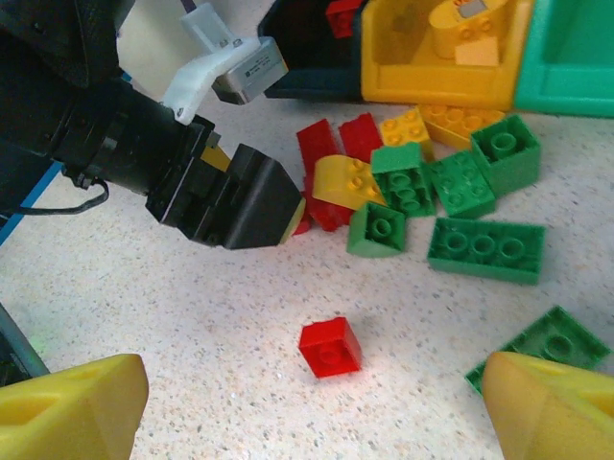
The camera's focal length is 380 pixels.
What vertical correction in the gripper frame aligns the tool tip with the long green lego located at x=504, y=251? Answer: 1.5 in down.
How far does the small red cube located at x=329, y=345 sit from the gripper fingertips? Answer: 5.9 in.
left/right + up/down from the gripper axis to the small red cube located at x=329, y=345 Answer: 0.5 in right, 3.8 in down.
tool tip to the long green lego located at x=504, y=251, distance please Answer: 7.1 in.
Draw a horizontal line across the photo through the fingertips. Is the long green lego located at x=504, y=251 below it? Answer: No.
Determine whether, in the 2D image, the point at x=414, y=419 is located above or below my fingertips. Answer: Below.
